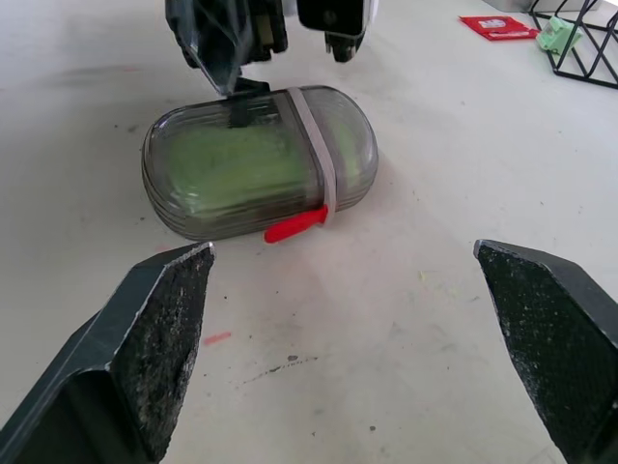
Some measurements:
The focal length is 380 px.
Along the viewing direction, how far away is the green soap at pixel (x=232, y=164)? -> about 17 cm
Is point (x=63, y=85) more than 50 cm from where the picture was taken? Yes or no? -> no
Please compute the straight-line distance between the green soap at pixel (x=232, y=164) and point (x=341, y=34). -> about 10 cm
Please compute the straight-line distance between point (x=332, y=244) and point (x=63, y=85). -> about 22 cm
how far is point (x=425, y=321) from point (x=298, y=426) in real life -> about 7 cm
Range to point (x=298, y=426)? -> about 13 cm
